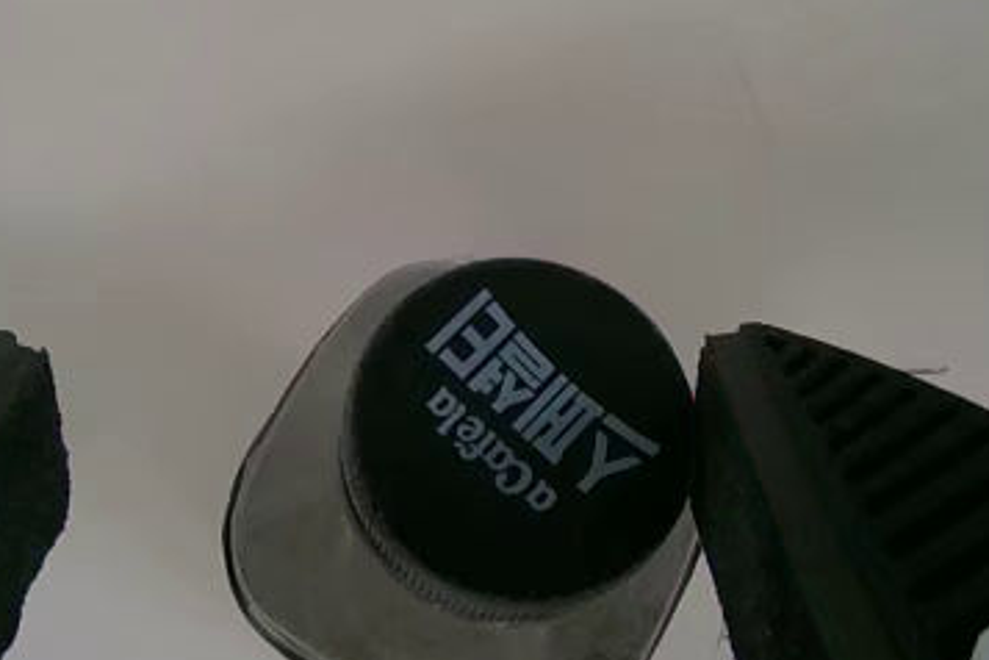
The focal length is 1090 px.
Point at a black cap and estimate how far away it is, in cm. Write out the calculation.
Location: (516, 439)
Opposite edges: (516, 262), (516, 617)
Size in pixels = 617 − 262 = 355 px
Real size ≈ 3.7 cm
Depth = focal length × real size / size in pixels = 1090 × 3.7 / 355 = 11.4 cm
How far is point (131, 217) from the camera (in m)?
0.30
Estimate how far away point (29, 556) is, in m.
0.11
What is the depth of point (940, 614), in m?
0.08
